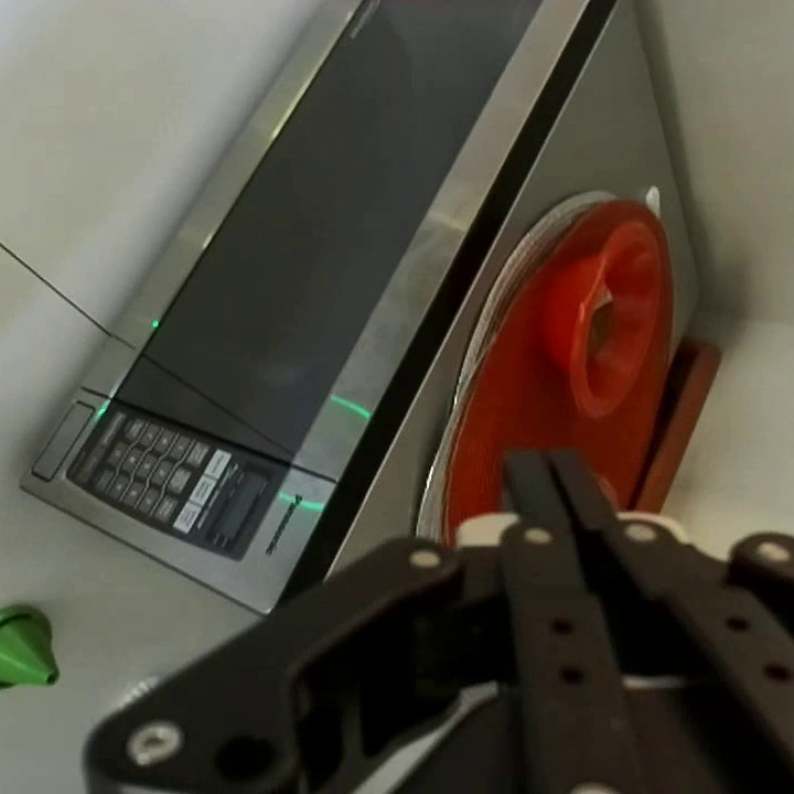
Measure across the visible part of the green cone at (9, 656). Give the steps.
Actual size ~ 6.2 cm
Edges: (6, 607), (12, 685)
Size in pixels = sqrt((12 - 6)**2 + (685 - 607)**2) = 78 px
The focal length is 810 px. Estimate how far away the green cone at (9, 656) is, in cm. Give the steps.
Distance = focal length * actual size / size in pixels = 810 * 6.2 / 78 = 64.4 cm
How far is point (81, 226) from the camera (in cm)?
64.8
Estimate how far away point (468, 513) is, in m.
0.584
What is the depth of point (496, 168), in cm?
55.9
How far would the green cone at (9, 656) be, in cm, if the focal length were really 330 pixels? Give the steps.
Distance = focal length * actual size / size in pixels = 330 * 6.2 / 78 = 26.2 cm
